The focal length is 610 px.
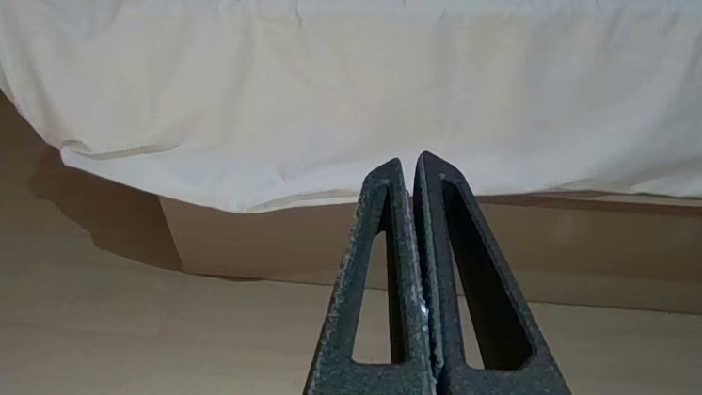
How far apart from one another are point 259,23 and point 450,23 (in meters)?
0.20

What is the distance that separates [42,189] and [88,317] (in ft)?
1.14

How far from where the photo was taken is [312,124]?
0.71 metres

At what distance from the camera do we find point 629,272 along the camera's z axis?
36.32 inches

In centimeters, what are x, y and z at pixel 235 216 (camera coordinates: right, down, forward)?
(-18.0, 3.1, 95.6)

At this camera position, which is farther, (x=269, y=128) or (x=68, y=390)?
(x=68, y=390)

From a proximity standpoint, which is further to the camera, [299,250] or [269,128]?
[299,250]

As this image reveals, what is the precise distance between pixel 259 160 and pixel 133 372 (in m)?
0.42

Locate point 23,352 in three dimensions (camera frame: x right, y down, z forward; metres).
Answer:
(-0.519, 0.246, 0.963)

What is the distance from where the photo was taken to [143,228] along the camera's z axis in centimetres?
113.1

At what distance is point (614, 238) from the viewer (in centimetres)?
87.7

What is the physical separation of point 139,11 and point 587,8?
46.4 cm

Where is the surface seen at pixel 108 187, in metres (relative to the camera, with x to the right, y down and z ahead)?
(-0.477, -0.019, 1.205)

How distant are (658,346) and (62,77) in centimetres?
91.3

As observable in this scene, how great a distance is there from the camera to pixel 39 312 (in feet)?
3.33

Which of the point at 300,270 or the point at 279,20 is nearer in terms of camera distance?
the point at 279,20

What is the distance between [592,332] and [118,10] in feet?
2.65

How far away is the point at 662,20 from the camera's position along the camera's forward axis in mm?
593

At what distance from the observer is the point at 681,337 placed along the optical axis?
0.94m

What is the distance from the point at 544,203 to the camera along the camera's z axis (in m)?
0.83

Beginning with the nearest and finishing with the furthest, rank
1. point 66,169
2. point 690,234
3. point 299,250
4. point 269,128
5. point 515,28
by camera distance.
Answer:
point 515,28 → point 269,128 → point 690,234 → point 299,250 → point 66,169

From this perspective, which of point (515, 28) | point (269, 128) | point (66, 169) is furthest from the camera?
point (66, 169)

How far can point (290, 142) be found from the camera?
72.9cm
